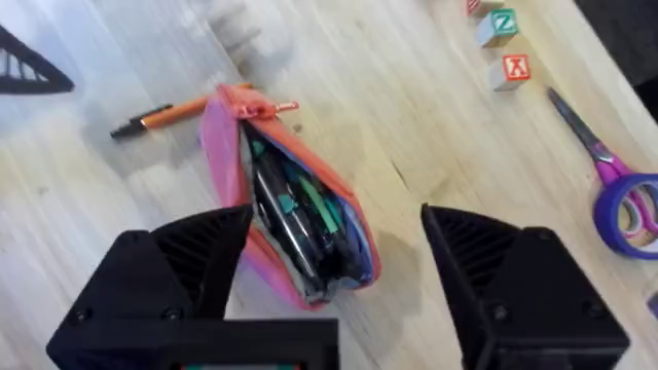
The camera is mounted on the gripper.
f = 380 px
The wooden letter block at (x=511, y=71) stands 1.2 inches high.
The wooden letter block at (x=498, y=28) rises 1.2 inches from the table.
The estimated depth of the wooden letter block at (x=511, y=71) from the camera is 16.2 inches.
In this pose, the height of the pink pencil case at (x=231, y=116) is 3.8 inches.
